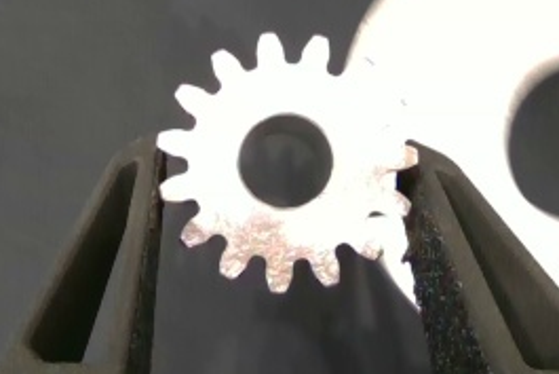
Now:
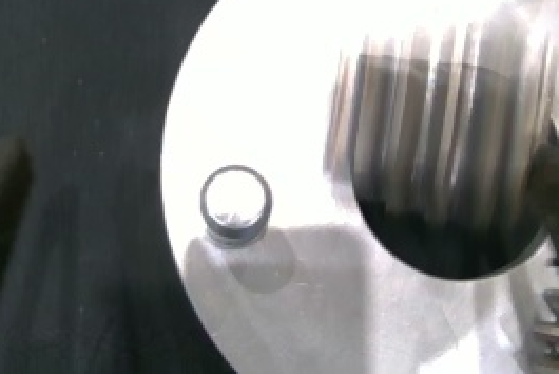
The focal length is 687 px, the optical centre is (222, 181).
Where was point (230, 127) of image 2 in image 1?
[399, 93]
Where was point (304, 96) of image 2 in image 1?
[460, 69]
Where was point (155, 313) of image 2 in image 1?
hidden
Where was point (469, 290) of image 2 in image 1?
out of view
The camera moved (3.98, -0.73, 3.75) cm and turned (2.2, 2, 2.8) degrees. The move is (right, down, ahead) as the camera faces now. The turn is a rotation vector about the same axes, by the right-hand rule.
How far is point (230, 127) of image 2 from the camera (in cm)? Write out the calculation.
Match in image 1: (399, 93)
Lens distortion: small
Without the rotation = (399, 93) rotated by (-2.2, -2, -2.8) degrees = (369, 112)
Parallax in x = 369 - 230 = 139 px
Pixels from centre = 369 - 222 = 147 px
Depth = (focal length · move right - pixels from centre · move ahead) / parallax = (687 · 3.98 - 147 · 3.75) / 139 = (2734.26 - 551.25) / 139 = 2183.01 / 139 = 15.7 cm
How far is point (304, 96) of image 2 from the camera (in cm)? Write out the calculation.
Match in image 1: (460, 69)
Lens distortion: small
Without the rotation = (460, 69) rotated by (-2.2, -2, -2.8) degrees = (427, 86)
Parallax in x = 427 - 304 = 123 px
Pixels from centre = 427 - 222 = 205 px
Depth = (focal length · move right - pixels from centre · move ahead) / parallax = (687 · 3.98 - 205 · 3.75) / 123 = (2734.26 - 768.75) / 123 = 1965.51 / 123 = 16.0 cm
